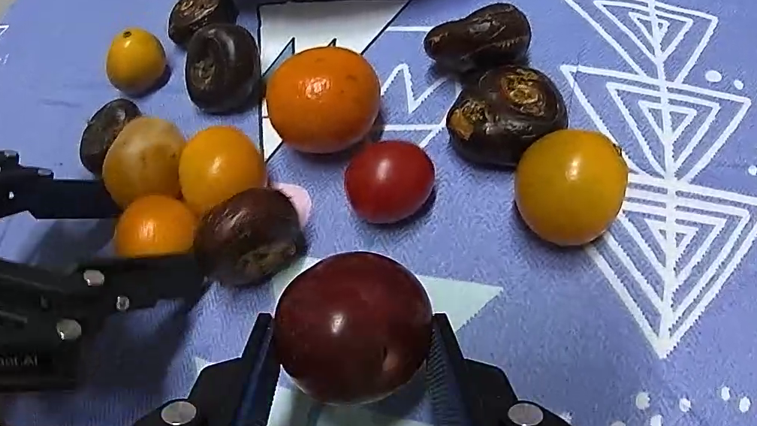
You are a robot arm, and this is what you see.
**Question:** From the camera, how far is the dark red tomato near 352,326? No need to be exact. Reply in plain English.
**Answer:** In camera coordinates, the dark red tomato near 352,326 has a depth of 10cm.

**Question:** To pick up the dark red tomato near 352,326, how wide is it across? No need to be exact. Reply in plain English.
**Answer:** Width-wise, the dark red tomato near 352,326 comes in at 4cm.

